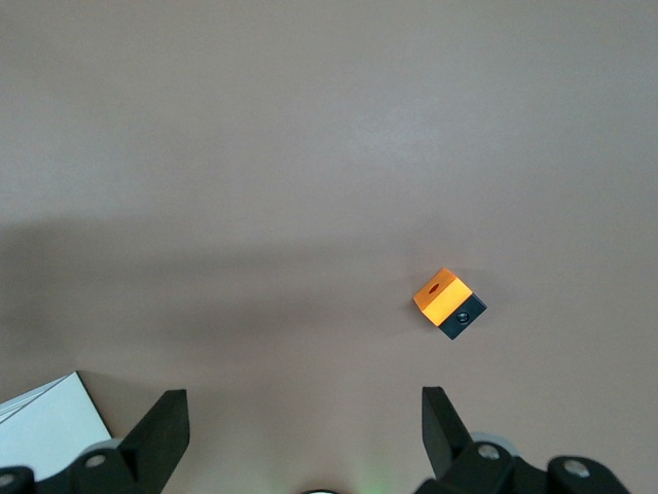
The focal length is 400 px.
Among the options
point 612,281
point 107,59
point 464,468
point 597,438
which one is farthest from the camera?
point 597,438

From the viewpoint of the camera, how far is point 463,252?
631 mm

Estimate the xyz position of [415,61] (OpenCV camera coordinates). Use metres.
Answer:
(0.124, -0.276, 0.583)

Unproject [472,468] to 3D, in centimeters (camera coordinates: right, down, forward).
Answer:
(3.5, 5.5, 9.9)

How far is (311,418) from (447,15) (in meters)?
0.67

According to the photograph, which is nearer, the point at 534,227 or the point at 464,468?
the point at 464,468

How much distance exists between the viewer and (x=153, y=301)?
65.7cm

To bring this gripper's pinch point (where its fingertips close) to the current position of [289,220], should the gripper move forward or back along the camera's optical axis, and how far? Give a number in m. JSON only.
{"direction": "forward", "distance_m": 0.465}

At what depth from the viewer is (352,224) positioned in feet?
2.06

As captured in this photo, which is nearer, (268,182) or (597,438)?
(268,182)

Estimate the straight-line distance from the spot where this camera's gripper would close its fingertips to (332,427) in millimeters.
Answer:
585

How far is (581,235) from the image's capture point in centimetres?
62.1

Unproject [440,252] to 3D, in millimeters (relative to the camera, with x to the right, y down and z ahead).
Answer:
(173, 6, 632)

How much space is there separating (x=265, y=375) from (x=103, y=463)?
1.959ft

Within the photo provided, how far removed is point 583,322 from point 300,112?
1.853ft

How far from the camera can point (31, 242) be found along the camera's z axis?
2.113ft

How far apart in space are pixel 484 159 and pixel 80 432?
30.39 inches

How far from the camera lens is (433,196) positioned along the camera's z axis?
61.7cm

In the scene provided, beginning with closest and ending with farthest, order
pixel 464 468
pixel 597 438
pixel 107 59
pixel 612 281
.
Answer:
pixel 464 468
pixel 107 59
pixel 612 281
pixel 597 438

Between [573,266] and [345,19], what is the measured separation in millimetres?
516

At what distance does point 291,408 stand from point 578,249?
0.54m

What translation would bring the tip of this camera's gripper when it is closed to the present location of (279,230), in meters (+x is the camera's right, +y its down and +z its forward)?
(-0.072, -0.089, 0.468)

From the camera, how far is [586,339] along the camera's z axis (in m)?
0.65

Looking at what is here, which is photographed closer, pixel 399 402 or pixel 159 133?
pixel 159 133

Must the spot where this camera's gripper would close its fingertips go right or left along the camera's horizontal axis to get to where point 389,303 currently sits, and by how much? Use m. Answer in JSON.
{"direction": "right", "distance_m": 0.105}

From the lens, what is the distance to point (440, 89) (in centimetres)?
58.9

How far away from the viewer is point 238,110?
602 mm
